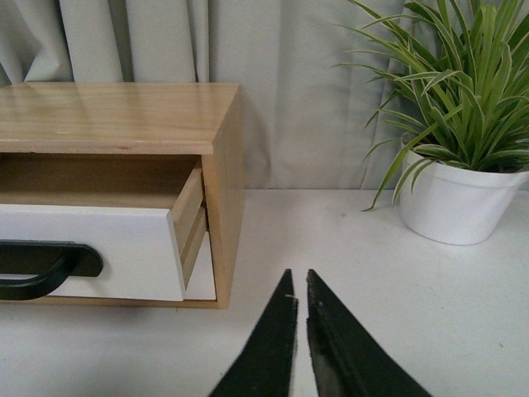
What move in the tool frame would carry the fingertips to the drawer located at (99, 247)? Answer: 0.121 m left, 0.069 m down, 0.102 m forward
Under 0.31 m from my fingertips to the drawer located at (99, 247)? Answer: Yep
